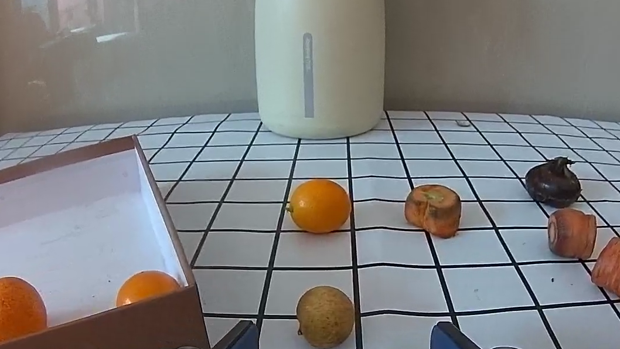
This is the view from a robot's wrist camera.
- Switching this landscape shot to portrait by rotating it 90 degrees to the right, is the dark purple fruit at (551, 183) below or above the orange at (320, 204)?
- Below.
- If the image is cropped to the columns between its left edge and the dark purple fruit at (551, 183)'s center, is the orange at (320, 204)'s center inside the crop?
- Yes.
- If you read the image row by row starting at the top edge, which of the dark purple fruit at (551, 183) or the small brownish-yellow fruit at (323, 310) comes up first?
- The dark purple fruit.
- If depth is the z coordinate along the optical axis, pointing away from the lens, is the depth of the dark purple fruit at (551, 183) lower than that of the small brownish-yellow fruit at (323, 310)?
- No.
- I want a half-size crop that excludes the part of the brown box at (70, 223). Which half do I discard, right or left?
- Left.
